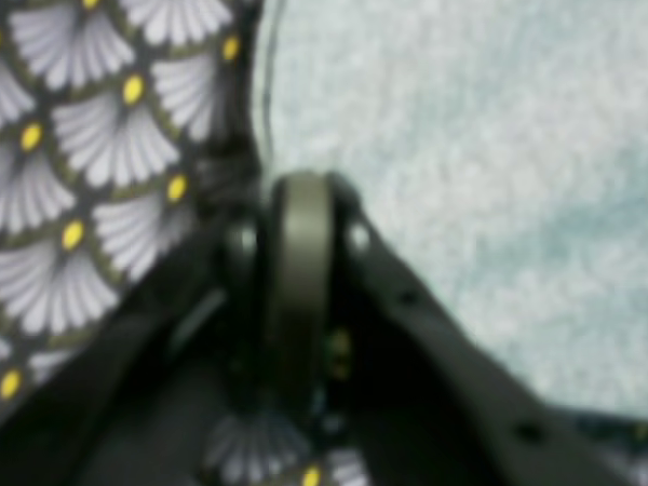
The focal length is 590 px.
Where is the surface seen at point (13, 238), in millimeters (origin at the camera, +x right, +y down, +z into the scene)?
(-79, -1, 143)

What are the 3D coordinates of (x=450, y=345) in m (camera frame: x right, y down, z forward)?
(0.016, 0.013, 0.079)

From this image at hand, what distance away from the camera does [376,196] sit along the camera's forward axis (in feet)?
0.486

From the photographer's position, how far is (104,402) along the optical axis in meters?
0.064

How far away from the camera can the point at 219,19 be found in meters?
0.156

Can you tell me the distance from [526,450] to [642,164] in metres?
0.132

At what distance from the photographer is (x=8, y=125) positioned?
0.476 ft

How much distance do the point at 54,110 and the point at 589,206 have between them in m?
0.143

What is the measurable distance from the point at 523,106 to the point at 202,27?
0.292ft

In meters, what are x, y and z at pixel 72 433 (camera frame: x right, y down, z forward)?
(-0.026, 0.020, 0.060)

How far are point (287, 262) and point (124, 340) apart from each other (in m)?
0.035

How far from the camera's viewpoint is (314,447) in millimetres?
150

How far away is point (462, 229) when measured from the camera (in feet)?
0.495

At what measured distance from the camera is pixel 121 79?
0.494 feet

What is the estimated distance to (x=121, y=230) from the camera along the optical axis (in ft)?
0.482

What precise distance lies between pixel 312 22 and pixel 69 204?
0.079 m

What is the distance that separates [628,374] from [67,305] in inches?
5.68

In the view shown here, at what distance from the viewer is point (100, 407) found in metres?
0.063
